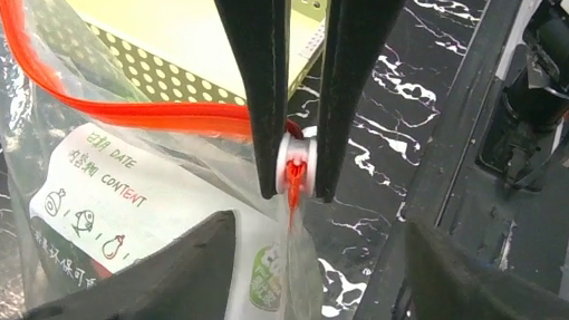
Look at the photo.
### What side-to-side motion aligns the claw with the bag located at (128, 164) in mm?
72 left

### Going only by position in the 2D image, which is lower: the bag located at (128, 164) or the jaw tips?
the jaw tips

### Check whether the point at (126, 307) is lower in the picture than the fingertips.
yes

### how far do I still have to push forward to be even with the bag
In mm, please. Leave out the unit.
34

